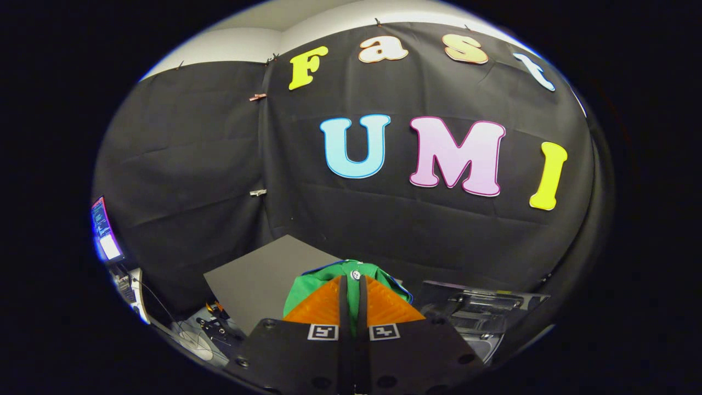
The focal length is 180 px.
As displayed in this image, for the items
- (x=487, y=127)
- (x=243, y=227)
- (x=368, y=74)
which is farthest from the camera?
(x=243, y=227)

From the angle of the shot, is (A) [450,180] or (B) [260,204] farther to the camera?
(B) [260,204]

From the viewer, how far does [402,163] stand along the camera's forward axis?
2.310ft

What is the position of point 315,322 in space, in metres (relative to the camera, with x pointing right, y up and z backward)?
(-0.022, -0.073, -0.075)

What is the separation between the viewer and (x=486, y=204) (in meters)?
0.59

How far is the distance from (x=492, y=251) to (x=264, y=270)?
2.899 feet

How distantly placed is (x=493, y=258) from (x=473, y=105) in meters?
0.77

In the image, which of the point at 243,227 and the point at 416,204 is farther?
the point at 243,227

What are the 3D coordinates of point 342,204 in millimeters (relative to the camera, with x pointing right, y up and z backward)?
(-69, 0, -905)

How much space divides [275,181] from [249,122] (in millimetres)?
496

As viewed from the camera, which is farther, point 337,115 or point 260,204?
point 260,204

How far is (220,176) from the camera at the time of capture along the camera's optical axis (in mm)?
809

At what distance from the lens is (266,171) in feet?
3.45

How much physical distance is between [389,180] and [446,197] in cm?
25.5

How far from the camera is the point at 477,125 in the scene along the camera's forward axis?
1.664 ft

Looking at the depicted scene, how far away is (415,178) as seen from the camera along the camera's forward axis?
0.70 metres

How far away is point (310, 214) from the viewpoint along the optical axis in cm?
103.4

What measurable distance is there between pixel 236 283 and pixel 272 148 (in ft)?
3.17

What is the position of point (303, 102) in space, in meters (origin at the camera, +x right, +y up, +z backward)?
(-0.296, 0.655, -0.817)

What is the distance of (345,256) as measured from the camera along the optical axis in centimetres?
101.2

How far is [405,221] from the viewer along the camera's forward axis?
30.72 inches

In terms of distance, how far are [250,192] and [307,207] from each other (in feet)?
1.34

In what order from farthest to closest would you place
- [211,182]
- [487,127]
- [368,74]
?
[211,182] > [368,74] > [487,127]
